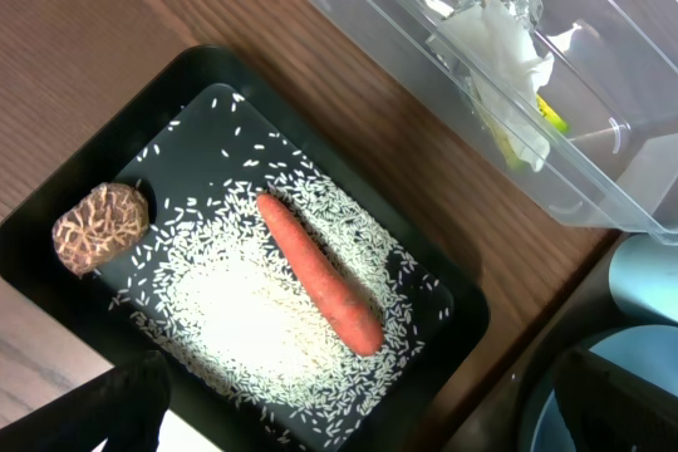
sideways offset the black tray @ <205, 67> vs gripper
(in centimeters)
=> Maybe 10.5 cm to the left.
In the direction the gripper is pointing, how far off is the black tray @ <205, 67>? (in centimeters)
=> Close to 21.7 cm.
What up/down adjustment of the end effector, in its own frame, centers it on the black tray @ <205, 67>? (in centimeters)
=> Shift 4.9 cm up.
